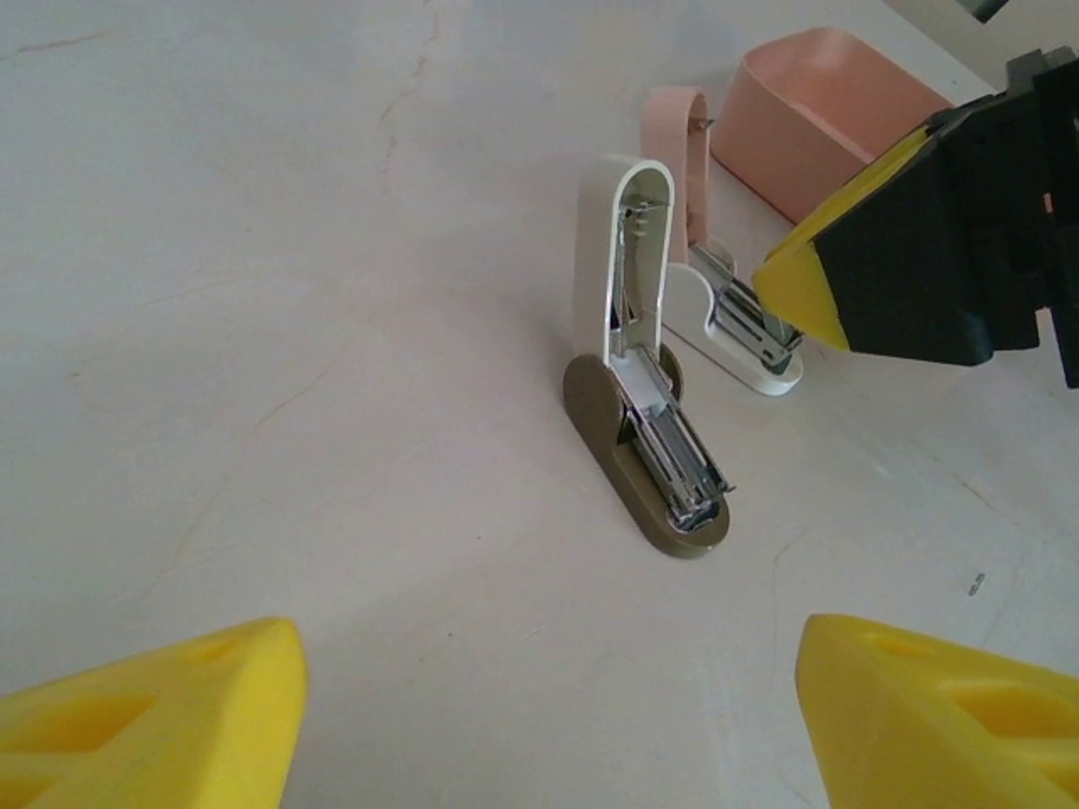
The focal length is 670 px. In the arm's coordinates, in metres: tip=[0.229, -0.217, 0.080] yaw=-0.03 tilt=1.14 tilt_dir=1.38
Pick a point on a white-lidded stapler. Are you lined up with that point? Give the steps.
White-lidded stapler: pixel (641, 457)
Going straight down, the gripper lands at: (449, 744)
Offset right in the picture: about 0.047 m
Offset up in the picture: about 0.075 m
Picture right, in the arm's axes = (cos(yaw), sin(yaw)) = (cos(-0.03), sin(-0.03)) = (1.000, -0.030)
Picture up, in the arm's axes = (-sin(yaw), cos(yaw)) = (0.030, 1.000)
Move = offset right * picture right + offset up * picture up = 0.047 * (1.000, -0.030) + 0.075 * (0.030, 1.000) = (0.049, 0.074) m
New position = tip + move = (0.229, -0.217) + (0.049, 0.074) = (0.278, -0.143) m
Length of the move = sqrt(0.049^2 + 0.074^2) = 0.089 m
Lined up (within 0.02 m)? 0.089 >= 0.02, so no
